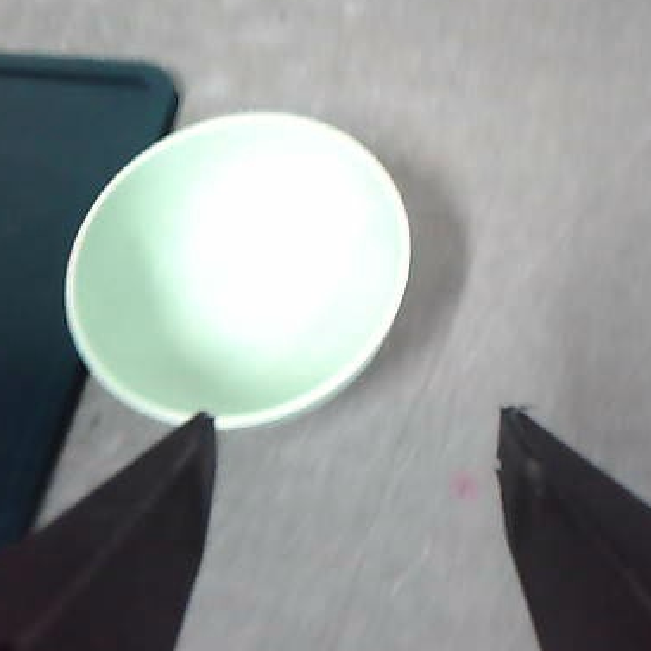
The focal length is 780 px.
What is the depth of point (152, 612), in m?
0.096
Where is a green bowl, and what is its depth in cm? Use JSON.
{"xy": [237, 275], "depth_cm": 36.6}
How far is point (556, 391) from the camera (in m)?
0.320
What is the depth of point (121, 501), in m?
0.094
